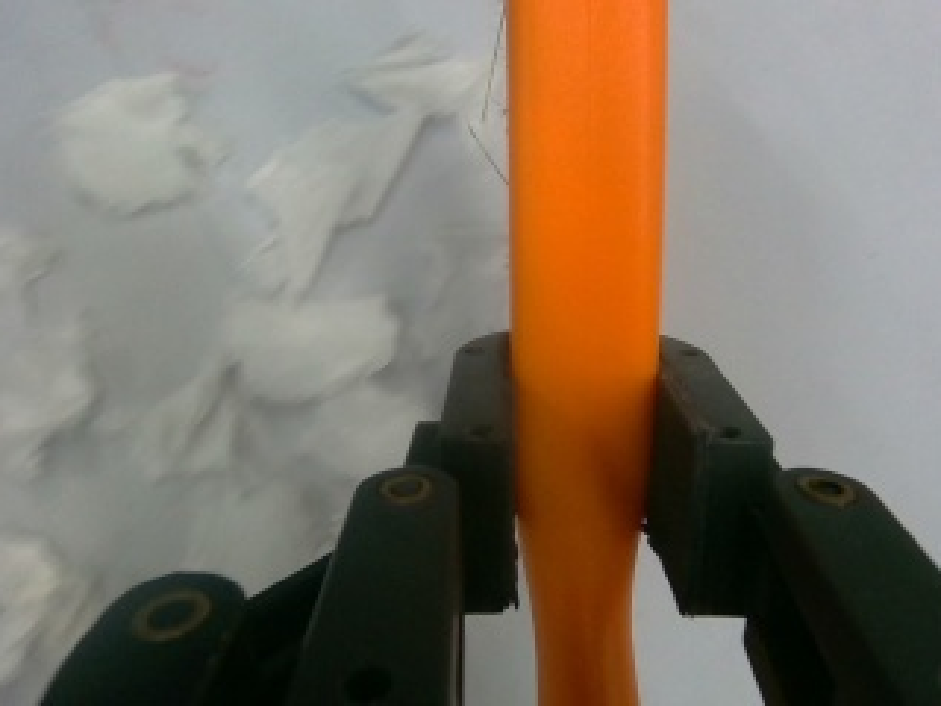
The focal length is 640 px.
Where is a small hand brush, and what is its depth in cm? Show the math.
Pixel: (583, 266)
Endpoints: (510, 353), (657, 353)
Size in the image = 657 - 510 = 147 px
True size ≈ 2.1 cm
Distance from the camera = focal length × true size / size in the image = 640 × 2.1 / 147 = 9.1 cm
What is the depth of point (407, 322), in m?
0.21
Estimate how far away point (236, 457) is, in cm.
19.7
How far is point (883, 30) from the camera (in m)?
0.24
